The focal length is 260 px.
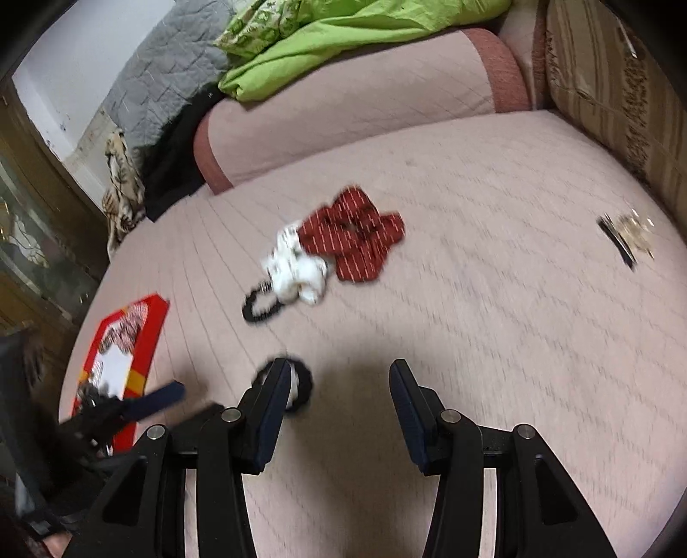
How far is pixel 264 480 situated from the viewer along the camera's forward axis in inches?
6.27

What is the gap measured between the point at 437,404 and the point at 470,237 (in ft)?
0.61

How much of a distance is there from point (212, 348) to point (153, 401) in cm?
11.0

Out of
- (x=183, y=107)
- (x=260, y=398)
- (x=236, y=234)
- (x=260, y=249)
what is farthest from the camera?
(x=183, y=107)

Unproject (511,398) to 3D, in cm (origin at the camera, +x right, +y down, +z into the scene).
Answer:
(11.1, 6.6, 13.3)

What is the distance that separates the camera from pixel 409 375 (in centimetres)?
10.0

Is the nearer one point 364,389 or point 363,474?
point 363,474

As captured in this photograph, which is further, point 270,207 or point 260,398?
point 270,207

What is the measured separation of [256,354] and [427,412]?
0.19 m

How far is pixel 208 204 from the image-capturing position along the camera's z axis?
21.86 inches

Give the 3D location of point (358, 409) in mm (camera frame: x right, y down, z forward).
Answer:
(14, 81, 174)

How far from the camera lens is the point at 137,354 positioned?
26.8 cm

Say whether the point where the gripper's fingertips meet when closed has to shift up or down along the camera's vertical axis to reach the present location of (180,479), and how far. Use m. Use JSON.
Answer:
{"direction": "down", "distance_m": 0.020}

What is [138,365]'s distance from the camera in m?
0.27

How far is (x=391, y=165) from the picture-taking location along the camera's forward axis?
336 mm

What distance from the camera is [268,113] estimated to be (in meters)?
0.44

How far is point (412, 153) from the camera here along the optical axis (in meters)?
0.34

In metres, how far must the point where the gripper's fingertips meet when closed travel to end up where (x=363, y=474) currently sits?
0.08

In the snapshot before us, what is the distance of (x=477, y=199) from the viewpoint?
0.788 ft

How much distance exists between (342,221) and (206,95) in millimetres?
663

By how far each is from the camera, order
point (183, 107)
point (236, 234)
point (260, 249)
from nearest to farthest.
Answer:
point (260, 249) → point (236, 234) → point (183, 107)

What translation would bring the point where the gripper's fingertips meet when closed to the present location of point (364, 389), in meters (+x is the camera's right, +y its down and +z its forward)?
(0.017, 0.032, 0.053)

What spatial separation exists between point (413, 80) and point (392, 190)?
290 millimetres

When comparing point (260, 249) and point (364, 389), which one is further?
point (260, 249)

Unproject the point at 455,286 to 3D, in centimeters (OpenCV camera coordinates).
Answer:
(9.4, -0.7, 19.8)

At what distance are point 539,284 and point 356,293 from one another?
0.528ft

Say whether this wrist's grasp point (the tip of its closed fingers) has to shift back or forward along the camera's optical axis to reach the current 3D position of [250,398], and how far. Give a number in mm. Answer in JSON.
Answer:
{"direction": "back", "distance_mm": 42}
